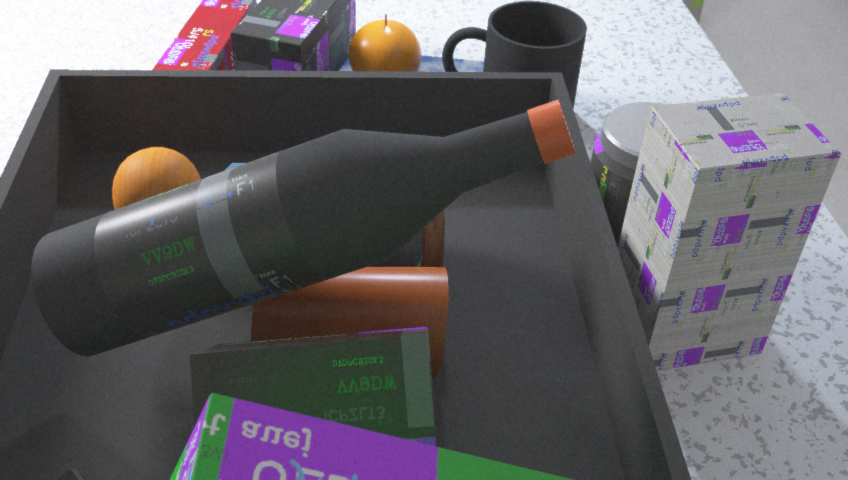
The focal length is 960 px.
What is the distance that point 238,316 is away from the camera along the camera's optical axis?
25.42 inches

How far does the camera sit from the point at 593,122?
0.85 m

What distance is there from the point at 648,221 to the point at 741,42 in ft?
7.81

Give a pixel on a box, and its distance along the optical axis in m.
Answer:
(294,35), 0.793 m

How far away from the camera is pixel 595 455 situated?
1.873 ft

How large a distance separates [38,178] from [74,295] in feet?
0.65

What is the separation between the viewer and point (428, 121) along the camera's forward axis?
2.554ft

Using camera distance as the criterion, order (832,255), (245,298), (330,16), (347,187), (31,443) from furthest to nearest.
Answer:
(330,16) → (832,255) → (31,443) → (245,298) → (347,187)

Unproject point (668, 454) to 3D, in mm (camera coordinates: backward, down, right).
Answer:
(-485, 109, 124)

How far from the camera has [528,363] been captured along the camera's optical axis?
62.4cm

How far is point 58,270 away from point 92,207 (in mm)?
214

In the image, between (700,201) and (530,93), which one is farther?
(530,93)

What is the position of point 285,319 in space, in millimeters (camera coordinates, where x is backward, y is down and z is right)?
(-565, 47, -82)

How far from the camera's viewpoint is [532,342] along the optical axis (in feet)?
2.10

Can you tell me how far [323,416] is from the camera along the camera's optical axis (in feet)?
1.56

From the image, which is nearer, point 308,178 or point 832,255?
point 308,178

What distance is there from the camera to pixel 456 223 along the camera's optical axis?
73.0 cm

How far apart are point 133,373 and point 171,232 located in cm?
13.8
